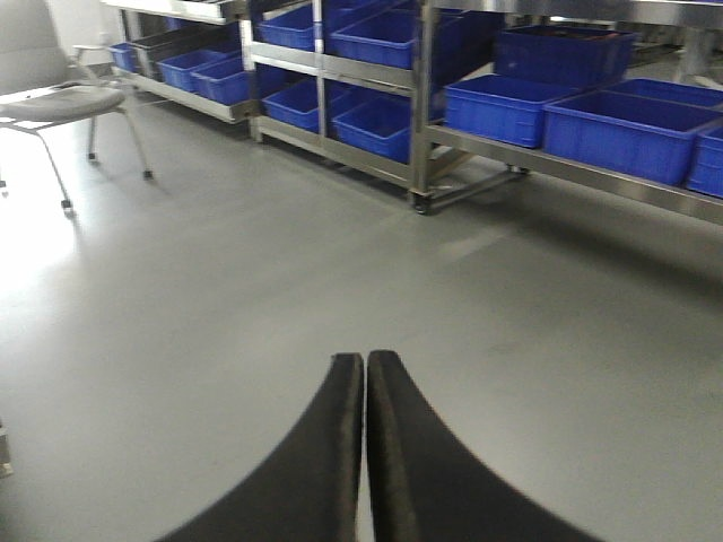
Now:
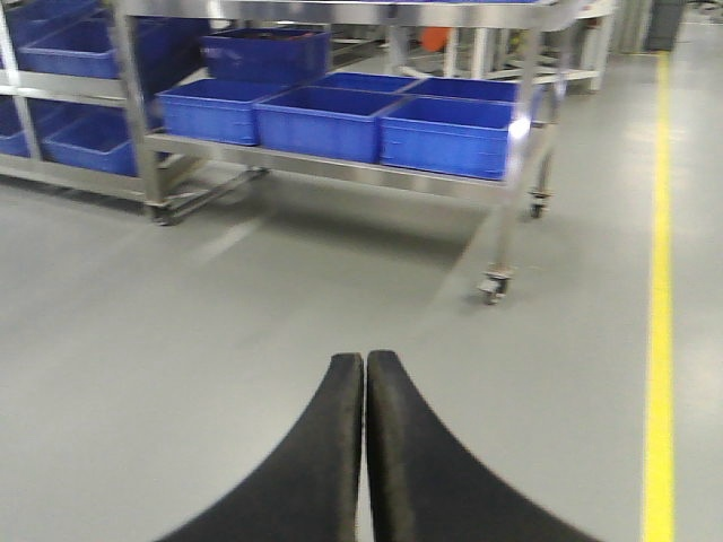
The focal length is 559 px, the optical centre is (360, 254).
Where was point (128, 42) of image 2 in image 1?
[430, 33]
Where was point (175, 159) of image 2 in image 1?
[444, 151]
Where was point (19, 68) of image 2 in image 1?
[325, 52]
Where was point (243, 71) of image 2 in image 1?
[533, 70]
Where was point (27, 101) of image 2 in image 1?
[325, 82]
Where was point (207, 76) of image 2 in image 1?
[492, 72]
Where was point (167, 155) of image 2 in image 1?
[436, 146]
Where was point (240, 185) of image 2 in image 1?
[497, 185]
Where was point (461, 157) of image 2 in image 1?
out of view
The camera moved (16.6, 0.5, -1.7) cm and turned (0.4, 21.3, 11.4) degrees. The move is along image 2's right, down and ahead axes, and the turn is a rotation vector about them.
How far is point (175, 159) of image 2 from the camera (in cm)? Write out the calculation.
In image 1: (444, 151)
Lens distortion: small
Corrected for the turn = (444, 151) rotated by (-0.4, -21.3, -11.4) degrees = (212, 159)
Shift in x = 212 - 175 = 37 px
Pixels from centre = 212 - 360 = -148 px
Depth = (focal length * move right - pixels from centre * move ahead) / shift = (559 * 16.6 - (-148) * (-1.7)) / 37 = (9279.4 - 251.6) / 37 = 9027.8 / 37 = 244.0 cm
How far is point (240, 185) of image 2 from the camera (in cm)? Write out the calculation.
In image 1: (497, 185)
Lens distortion: small
Corrected for the turn = (497, 185) rotated by (-0.4, -21.3, -11.4) degrees = (272, 185)
Shift in x = 272 - 240 = 32 px
Pixels from centre = 272 - 360 = -88 px
Depth = (focal length * move right - pixels from centre * move ahead) / shift = (559 * 16.6 - (-88) * (-1.7)) / 32 = (9279.4 - 149.6) / 32 = 9129.8 / 32 = 285.3 cm
